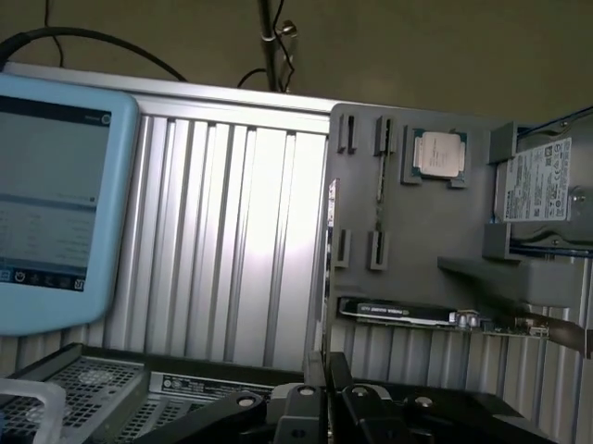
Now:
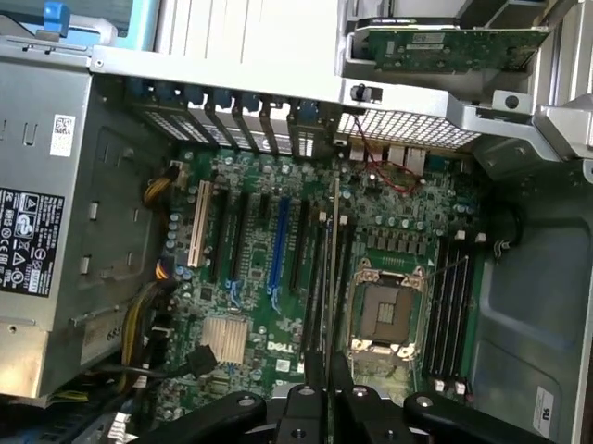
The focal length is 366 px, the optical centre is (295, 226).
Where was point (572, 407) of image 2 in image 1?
out of view
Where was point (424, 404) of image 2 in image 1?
on the gripper
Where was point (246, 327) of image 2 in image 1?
out of view
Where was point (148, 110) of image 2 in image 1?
out of view
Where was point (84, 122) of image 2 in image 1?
out of view
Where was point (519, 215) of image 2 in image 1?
out of view
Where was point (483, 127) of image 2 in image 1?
out of view
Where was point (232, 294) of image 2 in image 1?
out of view
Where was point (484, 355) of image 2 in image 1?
out of view
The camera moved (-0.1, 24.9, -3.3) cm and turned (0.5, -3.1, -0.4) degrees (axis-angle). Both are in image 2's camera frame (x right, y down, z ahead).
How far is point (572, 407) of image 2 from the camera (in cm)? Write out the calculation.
Same point in image 1: out of view, so can't triangulate
Depth by eye ~ 22.4 cm
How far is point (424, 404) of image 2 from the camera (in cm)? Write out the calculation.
Same point in image 1: it moves with the camera, so can't triangulate
Depth by eye ~ 10.0 cm
